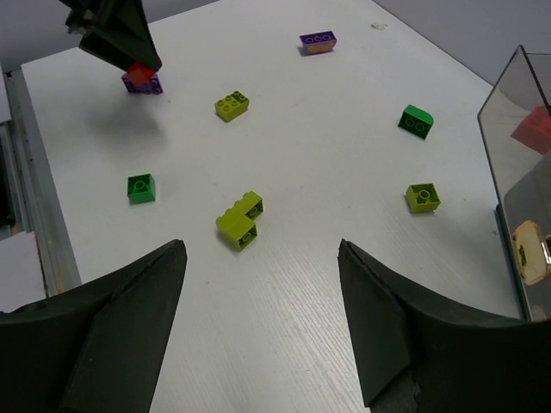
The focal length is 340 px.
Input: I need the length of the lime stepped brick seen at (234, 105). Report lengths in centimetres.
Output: around 5.1 centimetres
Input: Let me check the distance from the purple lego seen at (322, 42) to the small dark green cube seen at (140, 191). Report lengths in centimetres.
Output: around 41.6 centimetres
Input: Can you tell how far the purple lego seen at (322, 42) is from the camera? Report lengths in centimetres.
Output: around 60.8 centimetres
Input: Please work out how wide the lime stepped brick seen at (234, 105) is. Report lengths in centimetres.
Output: around 3.6 centimetres
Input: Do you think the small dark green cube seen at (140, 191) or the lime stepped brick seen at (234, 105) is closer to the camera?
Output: the small dark green cube
